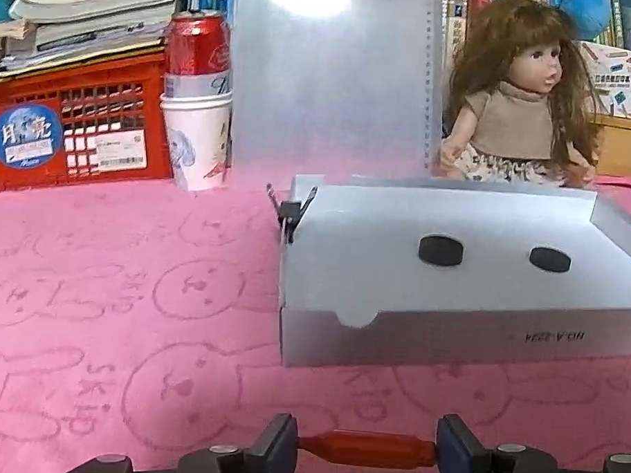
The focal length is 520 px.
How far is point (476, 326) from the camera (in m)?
0.262
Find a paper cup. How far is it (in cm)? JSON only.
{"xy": [198, 123], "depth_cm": 46.6}
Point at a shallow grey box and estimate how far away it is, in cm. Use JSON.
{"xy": [359, 294], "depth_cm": 32.5}
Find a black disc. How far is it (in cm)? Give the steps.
Location: (443, 251)
Endpoints: (418, 250), (463, 250)
Apparent size = 463 - 418 = 45 px
Physical size ~ 3.3 cm
Distance from the camera = focal length * physical size / apparent size = 520 * 3.3 / 45 = 38.1 cm
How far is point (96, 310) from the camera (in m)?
0.296
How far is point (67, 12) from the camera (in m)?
0.419
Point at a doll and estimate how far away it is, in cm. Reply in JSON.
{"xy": [520, 88], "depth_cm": 50.9}
